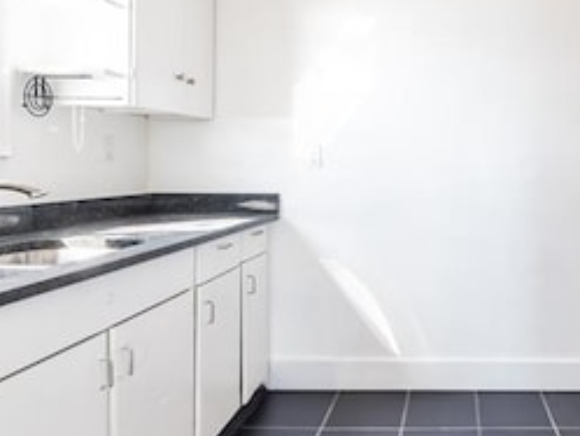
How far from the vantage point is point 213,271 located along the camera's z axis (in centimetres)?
255

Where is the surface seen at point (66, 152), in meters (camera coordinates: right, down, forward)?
(-0.86, -0.28, 2.75)

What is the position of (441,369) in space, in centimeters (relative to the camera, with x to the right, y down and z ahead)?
(78, 76, 311)

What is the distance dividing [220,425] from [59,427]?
1109 millimetres

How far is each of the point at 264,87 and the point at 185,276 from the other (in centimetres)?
130

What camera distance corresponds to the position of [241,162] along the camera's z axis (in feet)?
10.8

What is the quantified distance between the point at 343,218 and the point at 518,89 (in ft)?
3.62

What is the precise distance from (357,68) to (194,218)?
108cm

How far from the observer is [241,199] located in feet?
10.8

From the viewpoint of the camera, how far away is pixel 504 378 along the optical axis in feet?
9.94

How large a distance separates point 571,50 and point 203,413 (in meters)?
2.31

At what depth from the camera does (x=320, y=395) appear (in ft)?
10.6

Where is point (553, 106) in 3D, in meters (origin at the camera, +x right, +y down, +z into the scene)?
(1.32, -0.56, 2.86)

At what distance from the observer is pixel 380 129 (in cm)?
310

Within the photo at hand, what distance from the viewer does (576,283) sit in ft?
9.54

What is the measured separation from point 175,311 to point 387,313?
1.28 metres

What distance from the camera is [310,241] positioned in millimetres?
3237

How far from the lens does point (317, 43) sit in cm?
314
